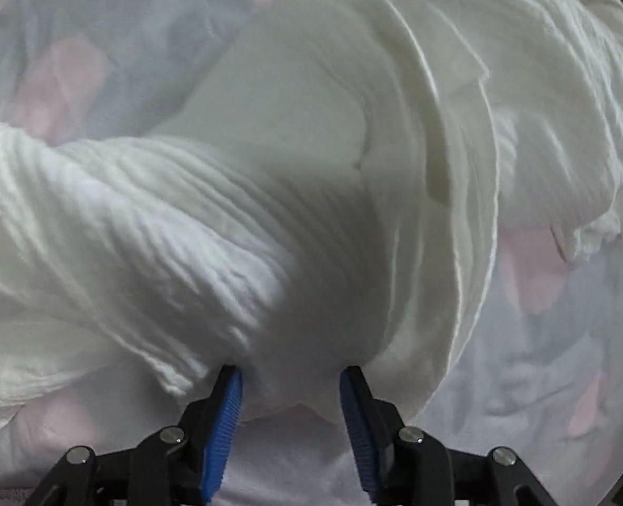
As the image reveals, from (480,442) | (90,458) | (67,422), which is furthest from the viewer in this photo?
(480,442)

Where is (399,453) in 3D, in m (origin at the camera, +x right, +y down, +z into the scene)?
(0.023, 0.049, 0.066)

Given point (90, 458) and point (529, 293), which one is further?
point (529, 293)

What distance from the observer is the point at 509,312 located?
16.1 cm

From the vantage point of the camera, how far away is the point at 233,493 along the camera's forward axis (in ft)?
0.442

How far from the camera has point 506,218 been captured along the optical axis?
13.5cm

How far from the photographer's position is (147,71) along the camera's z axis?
0.420 ft

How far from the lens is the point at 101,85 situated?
12.4cm

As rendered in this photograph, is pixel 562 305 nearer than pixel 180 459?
No

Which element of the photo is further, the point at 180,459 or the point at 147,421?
the point at 147,421

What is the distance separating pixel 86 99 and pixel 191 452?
0.169 meters

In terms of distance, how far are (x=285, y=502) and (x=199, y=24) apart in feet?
0.878

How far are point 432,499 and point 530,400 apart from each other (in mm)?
187

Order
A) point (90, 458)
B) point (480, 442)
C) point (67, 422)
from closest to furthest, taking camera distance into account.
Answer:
point (90, 458), point (67, 422), point (480, 442)

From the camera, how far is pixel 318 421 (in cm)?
14.2

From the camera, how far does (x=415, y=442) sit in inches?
2.61

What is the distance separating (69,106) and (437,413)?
10.40 inches

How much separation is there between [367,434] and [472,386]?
0.392ft

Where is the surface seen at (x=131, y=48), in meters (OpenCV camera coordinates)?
(-0.092, -0.113, 0.125)

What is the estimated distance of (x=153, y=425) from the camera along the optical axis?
13.4 centimetres

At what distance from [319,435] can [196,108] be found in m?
0.167

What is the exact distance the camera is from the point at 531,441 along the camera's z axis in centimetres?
17.6

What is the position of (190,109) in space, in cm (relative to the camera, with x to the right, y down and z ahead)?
(-5.3, -6.6, 12.7)
